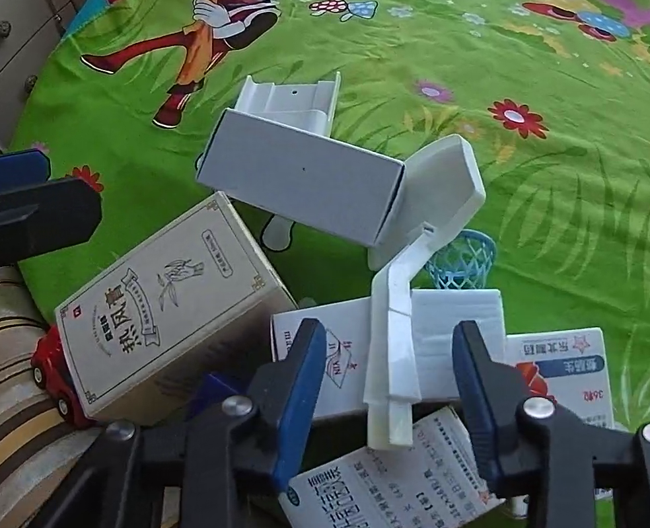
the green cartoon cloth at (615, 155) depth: 20.0 cm
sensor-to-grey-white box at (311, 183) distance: 15.5 cm
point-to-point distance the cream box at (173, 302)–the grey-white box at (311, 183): 6.9 cm
